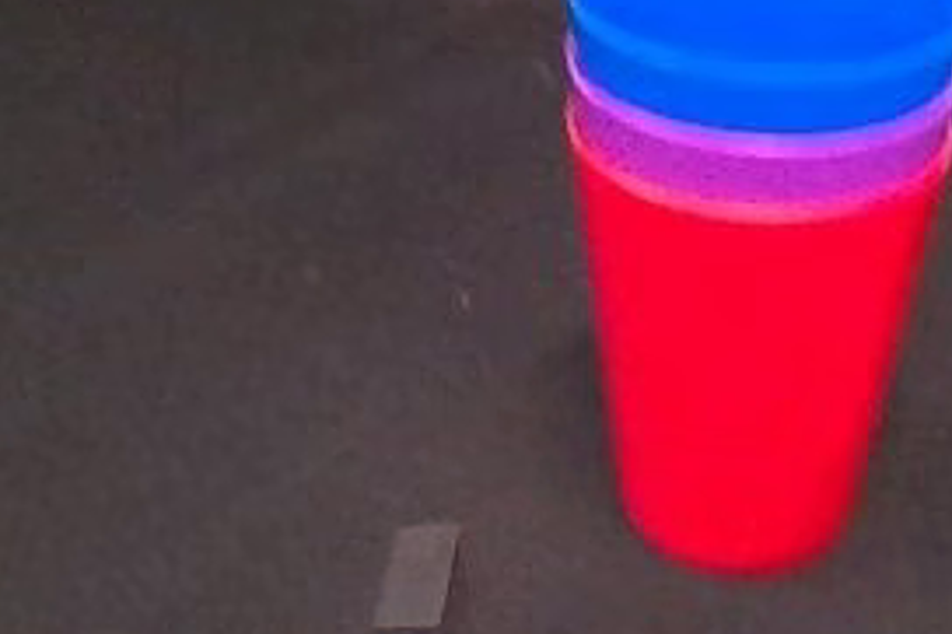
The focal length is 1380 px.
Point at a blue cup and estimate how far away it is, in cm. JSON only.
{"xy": [708, 22], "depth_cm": 23.6}
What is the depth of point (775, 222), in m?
0.199
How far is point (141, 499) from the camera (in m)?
0.260
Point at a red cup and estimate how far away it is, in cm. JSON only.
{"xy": [750, 320], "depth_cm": 21.0}
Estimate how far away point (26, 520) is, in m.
0.254
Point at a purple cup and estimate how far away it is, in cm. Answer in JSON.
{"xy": [764, 169], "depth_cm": 19.4}
